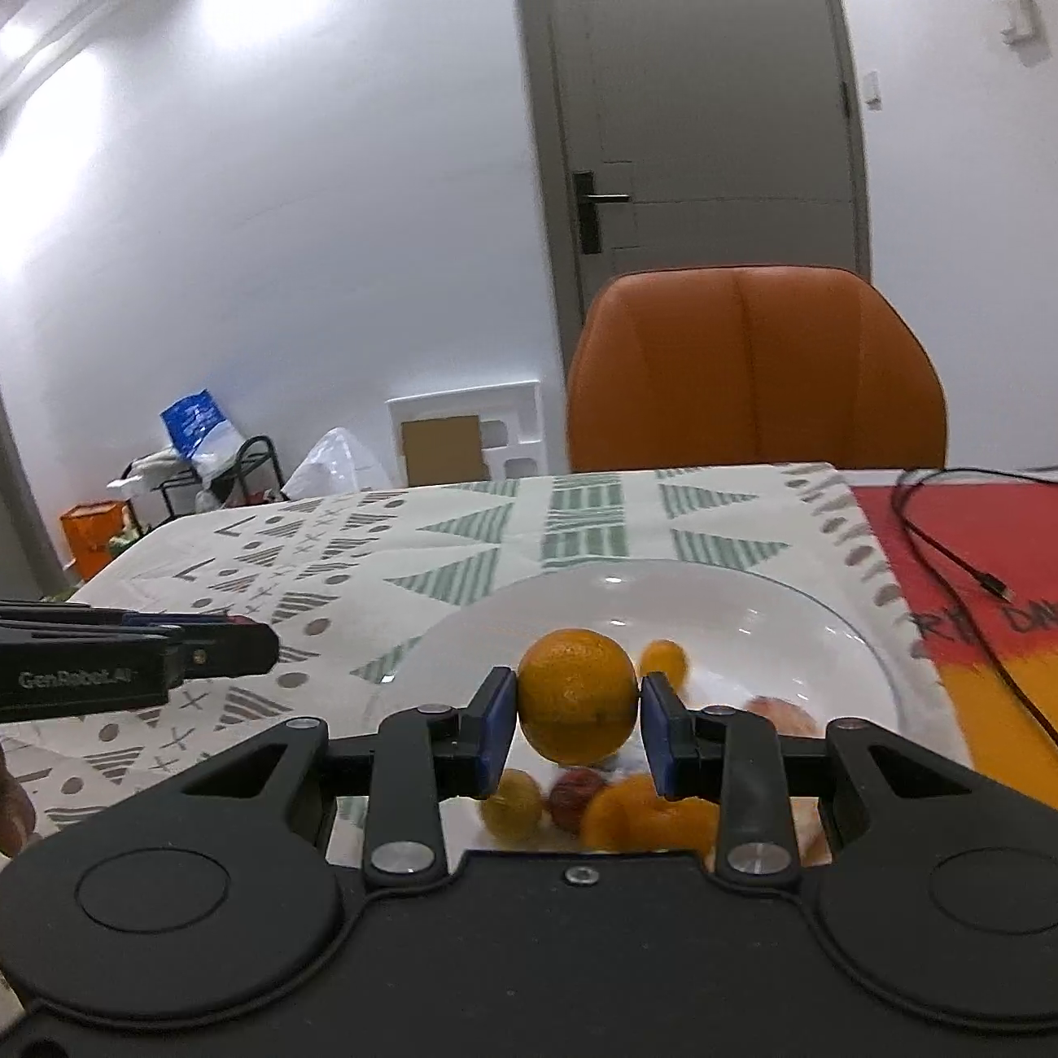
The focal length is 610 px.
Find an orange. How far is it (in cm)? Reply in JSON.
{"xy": [578, 706], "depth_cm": 13.4}
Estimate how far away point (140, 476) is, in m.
1.707
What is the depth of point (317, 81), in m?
1.294
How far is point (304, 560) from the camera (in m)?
0.443
